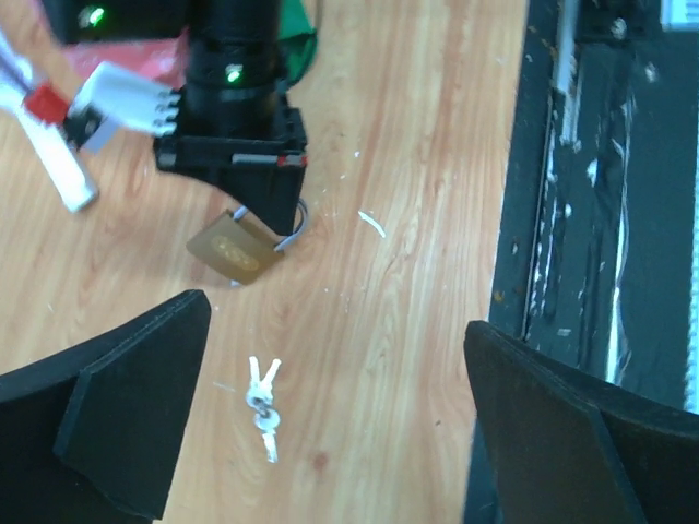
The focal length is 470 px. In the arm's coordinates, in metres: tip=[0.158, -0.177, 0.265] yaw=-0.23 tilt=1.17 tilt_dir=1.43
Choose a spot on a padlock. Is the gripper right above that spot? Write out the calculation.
Padlock: at (238, 250)
Where the gripper would land: (393, 375)
Offset right in the image ≈ -0.120 m
Offset up in the image ≈ 0.097 m
Image right, in the arm's axes = (cos(yaw), sin(yaw)) = (cos(-0.23), sin(-0.23)) = (0.974, -0.228)
Image up, in the arm's axes = (-sin(yaw), cos(yaw)) = (0.228, 0.974)
Move = offset right × image right + offset up × image up = -0.120 × (0.974, -0.228) + 0.097 × (0.228, 0.974) = (-0.095, 0.122) m
Target = tip + move = (0.158, -0.177) + (-0.095, 0.122) = (0.063, -0.055) m
Distance to move = √((-0.095)² + 0.122²) = 0.155 m
Lined up (within 0.02 m)? 0.155 ≥ 0.02, so no
